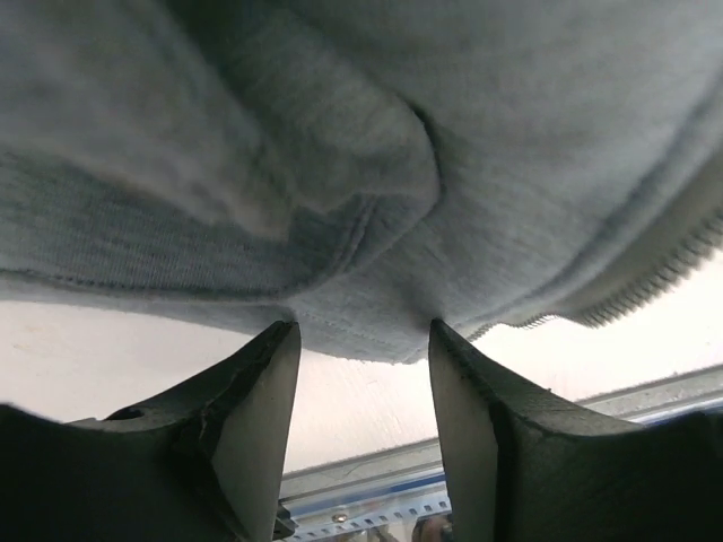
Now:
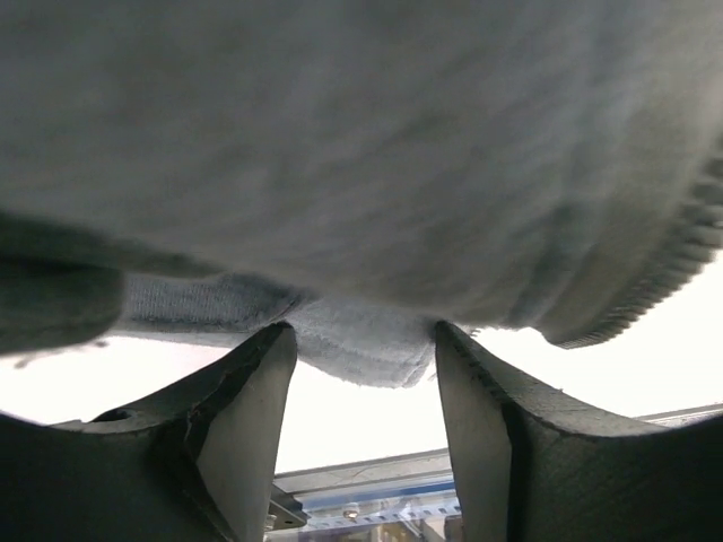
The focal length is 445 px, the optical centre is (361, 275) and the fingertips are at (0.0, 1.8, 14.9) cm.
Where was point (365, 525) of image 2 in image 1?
[351, 532]
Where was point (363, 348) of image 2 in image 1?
[370, 332]
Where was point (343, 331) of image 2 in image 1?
[353, 316]
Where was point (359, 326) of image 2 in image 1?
[369, 313]
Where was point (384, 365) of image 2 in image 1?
[388, 347]
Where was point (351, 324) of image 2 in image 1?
[361, 310]
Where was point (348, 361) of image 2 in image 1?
[354, 343]
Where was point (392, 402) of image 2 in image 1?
[393, 386]
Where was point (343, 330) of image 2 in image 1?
[353, 315]
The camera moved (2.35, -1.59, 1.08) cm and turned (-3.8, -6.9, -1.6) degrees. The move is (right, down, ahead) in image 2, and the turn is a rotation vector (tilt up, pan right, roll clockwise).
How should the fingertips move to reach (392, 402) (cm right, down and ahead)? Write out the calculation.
Match in image 1: (393, 386)
Lens distortion: small
Without the rotation = (393, 386) rotated by (3.8, 6.9, 1.6) degrees = (444, 358)
Disparity in x = 444 − 392 = 52 px
Pixels from centre = 444 − 361 = 83 px
Depth = (focal length × move right − pixels from centre × move ahead) / disparity = (445 × 2.35 − 83 × 1.08) / 52 = (1045.75 − 89.64) / 52 = 956.11 / 52 = 18.4 cm
Right of the camera = (x − centre x) × depth / focal length = (392 − 361) × 18.4 / 445 = 1.3 cm
Down from the camera = (y − centre y) × depth / focal length = (402 − 275) × 18.4 / 445 = 5.3 cm
From the fingertips = (right, down, depth) − fingertips = (1.3, 5.3, 18.4) − (0.0, 1.8, 14.9) = (1.3, 3.5, 3.5) cm
Between the fingers? no
